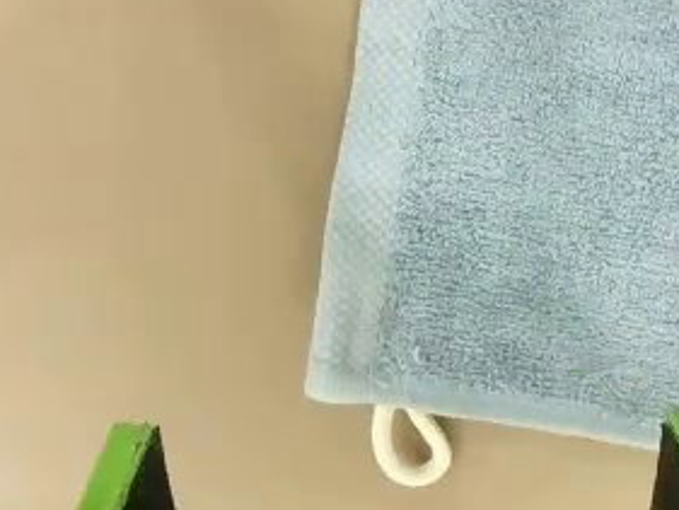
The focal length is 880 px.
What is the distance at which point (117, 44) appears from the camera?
0.735ft

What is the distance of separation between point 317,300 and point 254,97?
55 mm

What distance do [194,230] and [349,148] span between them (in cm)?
4.9

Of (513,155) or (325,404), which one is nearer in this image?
(513,155)

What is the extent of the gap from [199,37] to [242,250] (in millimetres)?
57

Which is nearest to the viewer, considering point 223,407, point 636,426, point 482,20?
point 482,20

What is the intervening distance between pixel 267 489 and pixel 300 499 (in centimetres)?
1.0

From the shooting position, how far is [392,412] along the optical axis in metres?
0.237

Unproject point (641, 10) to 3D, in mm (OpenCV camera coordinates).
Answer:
(71, -57, 193)

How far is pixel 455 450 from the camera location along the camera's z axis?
0.775 feet

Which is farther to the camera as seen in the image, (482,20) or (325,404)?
(325,404)

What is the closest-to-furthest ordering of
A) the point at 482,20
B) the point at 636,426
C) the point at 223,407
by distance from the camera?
1. the point at 482,20
2. the point at 636,426
3. the point at 223,407

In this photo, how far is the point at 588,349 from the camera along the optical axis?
22.0 centimetres

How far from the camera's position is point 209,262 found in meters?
0.236

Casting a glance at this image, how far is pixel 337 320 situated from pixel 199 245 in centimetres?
4.2

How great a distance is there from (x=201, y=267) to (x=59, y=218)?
4.5 centimetres

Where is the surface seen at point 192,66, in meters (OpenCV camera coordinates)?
(-0.038, -0.048, 0.221)

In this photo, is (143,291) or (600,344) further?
(143,291)

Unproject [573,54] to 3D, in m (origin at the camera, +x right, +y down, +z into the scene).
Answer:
(0.055, -0.047, 0.199)

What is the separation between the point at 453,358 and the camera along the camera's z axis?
0.228 m

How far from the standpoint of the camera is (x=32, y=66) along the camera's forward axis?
9.11 inches

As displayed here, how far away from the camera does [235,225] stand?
23.1 cm

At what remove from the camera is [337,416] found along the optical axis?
0.790 ft
